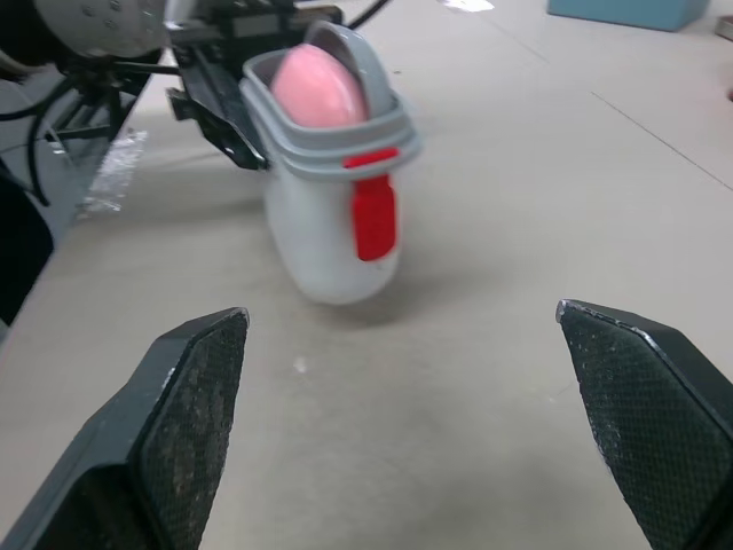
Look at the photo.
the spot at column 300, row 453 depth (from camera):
15.3 cm
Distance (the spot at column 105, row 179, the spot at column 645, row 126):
38.4 cm
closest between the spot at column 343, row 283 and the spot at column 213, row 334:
the spot at column 213, row 334
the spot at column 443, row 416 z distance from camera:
15.7 cm
